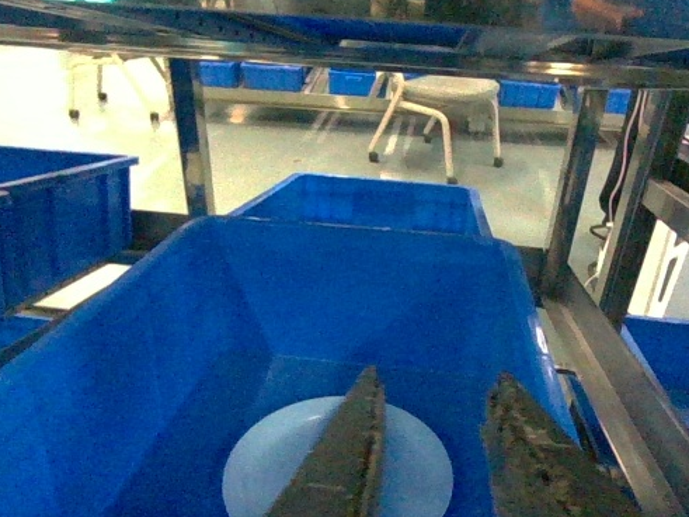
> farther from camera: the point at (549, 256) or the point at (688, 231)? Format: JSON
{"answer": "point at (549, 256)"}
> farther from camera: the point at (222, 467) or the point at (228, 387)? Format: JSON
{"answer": "point at (228, 387)"}
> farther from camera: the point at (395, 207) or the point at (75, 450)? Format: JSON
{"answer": "point at (395, 207)"}
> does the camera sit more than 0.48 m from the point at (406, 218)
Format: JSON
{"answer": true}
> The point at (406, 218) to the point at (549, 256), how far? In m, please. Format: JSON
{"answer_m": 0.264}
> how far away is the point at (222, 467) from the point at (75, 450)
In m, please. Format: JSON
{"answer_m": 0.142}
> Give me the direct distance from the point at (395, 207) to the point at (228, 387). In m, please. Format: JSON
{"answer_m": 0.540}
